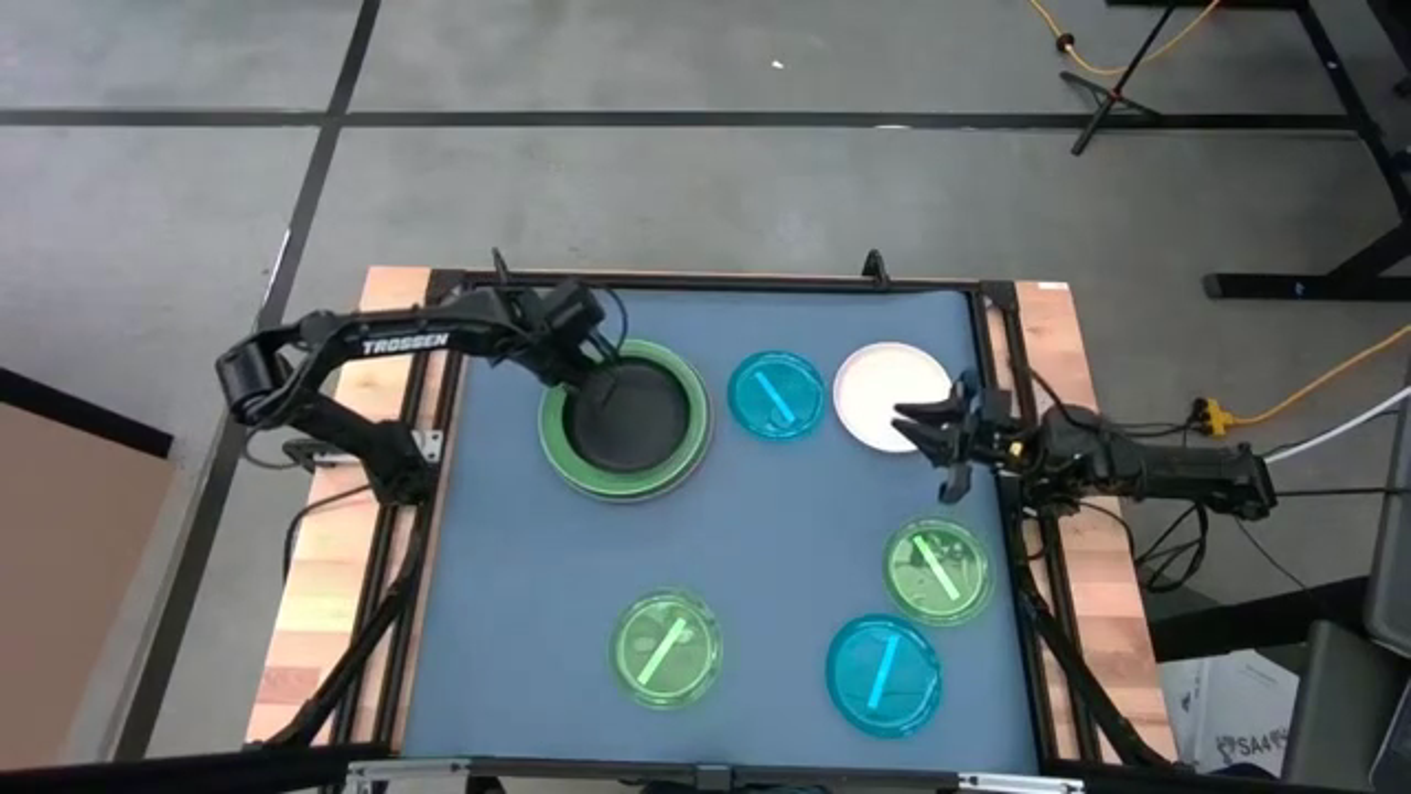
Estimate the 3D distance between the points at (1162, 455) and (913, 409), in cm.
30.7
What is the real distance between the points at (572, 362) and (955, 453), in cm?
51.3
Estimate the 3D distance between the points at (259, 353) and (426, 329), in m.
0.159
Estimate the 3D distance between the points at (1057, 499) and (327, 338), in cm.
88.3
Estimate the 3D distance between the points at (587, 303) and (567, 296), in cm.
2.6
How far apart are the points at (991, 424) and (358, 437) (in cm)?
74.8
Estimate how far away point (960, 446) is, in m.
0.863
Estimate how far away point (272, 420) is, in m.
0.700
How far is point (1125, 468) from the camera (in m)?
0.849
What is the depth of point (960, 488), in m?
0.817
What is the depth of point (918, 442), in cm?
88.4
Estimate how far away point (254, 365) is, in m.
0.689
